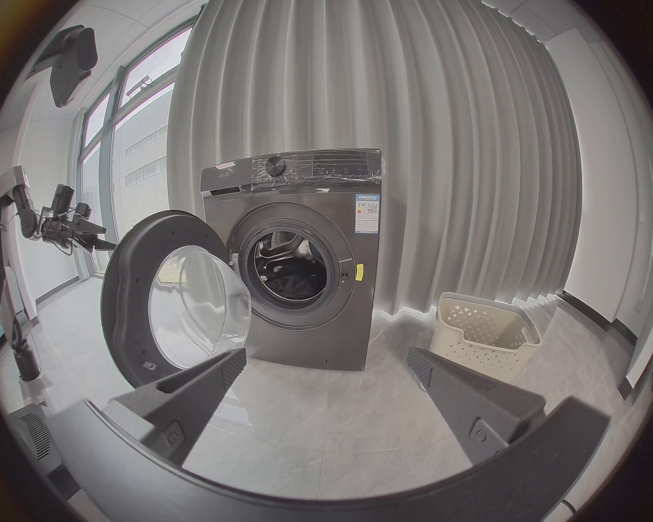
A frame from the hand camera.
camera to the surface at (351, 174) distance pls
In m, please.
0.439m.

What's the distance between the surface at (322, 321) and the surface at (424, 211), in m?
0.802m.

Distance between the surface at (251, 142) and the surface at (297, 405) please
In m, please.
1.231m.

